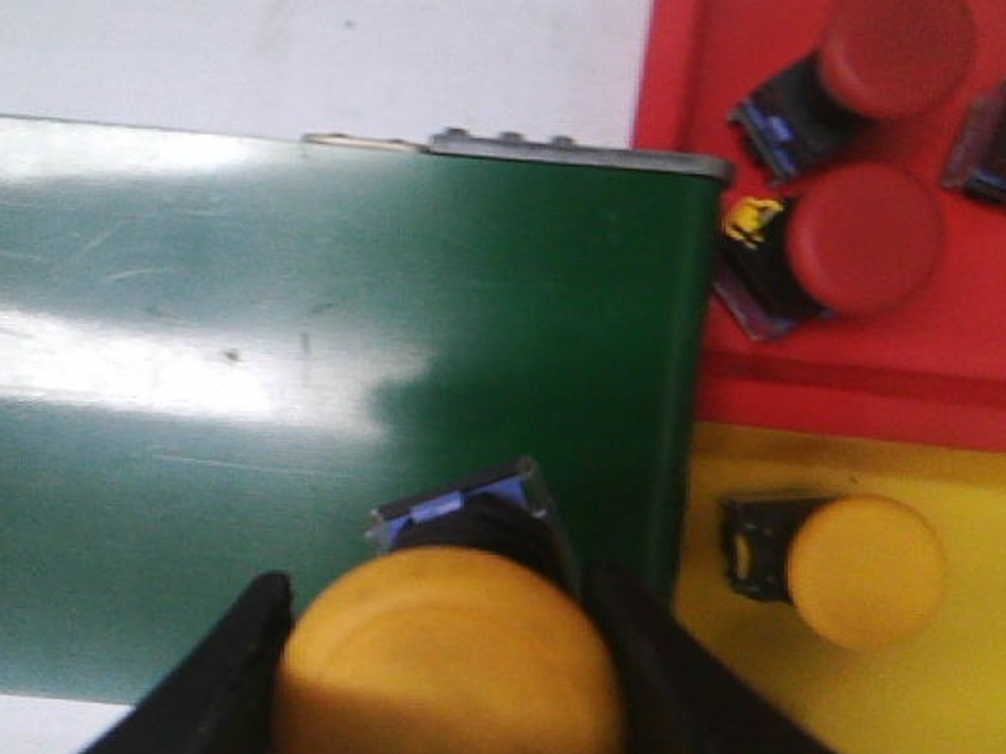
**Question:** Which way, up or down in the image, would the red button at pixel 897,50 have to slide to end up at the yellow button at pixel 866,559?
(1) down
(2) up
**Answer:** (1)

**Question:** In the wrist camera image, which vertical direction is the yellow button at pixel 866,559 from the red tray at pixel 946,370? Pick down or up.
(1) up
(2) down
**Answer:** (2)

**Question:** Based on the image, is the yellow button at pixel 866,559 less than 1.5 centimetres across?
(1) Yes
(2) No
**Answer:** (2)

**Question:** which way would the yellow button at pixel 866,559 have to go, left or right, to be in the middle of the frame horizontally?
(1) right
(2) left
**Answer:** (2)

